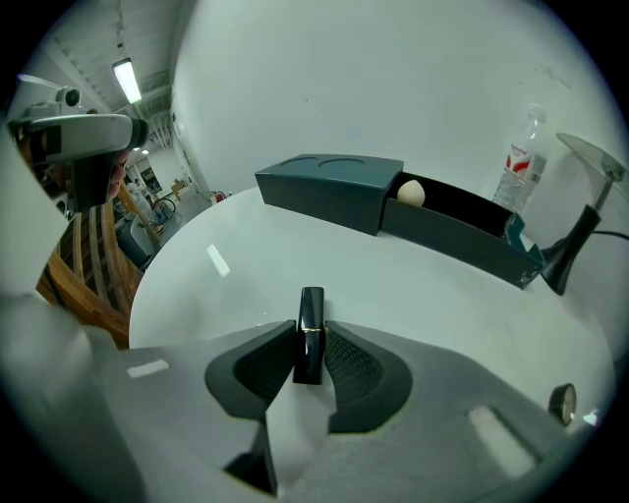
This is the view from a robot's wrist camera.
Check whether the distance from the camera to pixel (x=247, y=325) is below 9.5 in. Yes
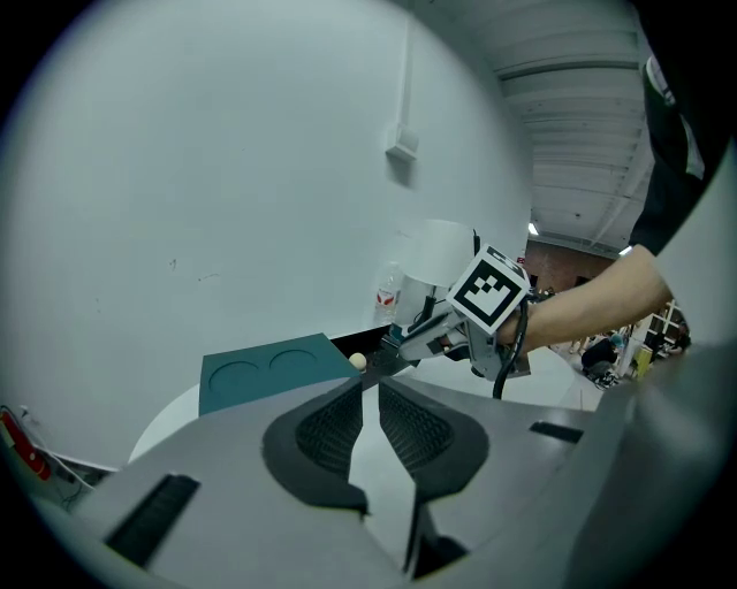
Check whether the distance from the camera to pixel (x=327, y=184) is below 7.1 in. No
